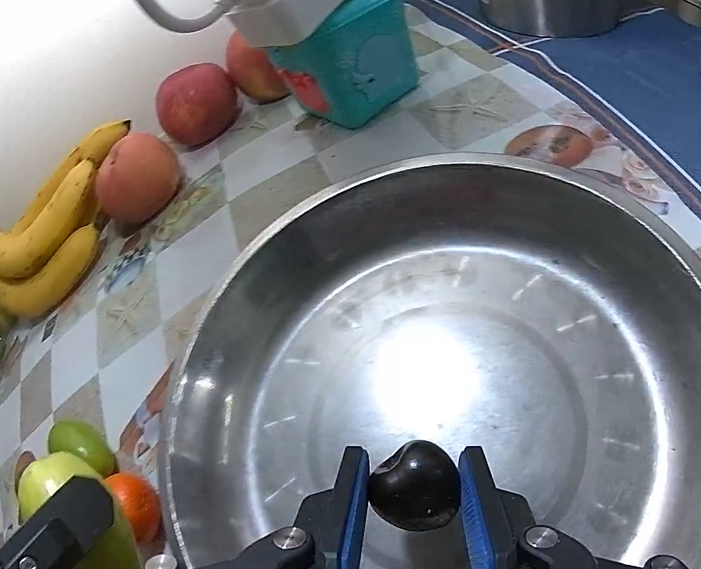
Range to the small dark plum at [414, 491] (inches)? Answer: 4.1 inches from the camera.
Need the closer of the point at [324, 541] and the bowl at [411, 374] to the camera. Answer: The nearer one is the point at [324, 541].
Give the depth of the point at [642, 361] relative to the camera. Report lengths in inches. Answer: Somewhere near 5.2 inches.
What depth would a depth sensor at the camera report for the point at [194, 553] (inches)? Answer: The depth is 5.3 inches.
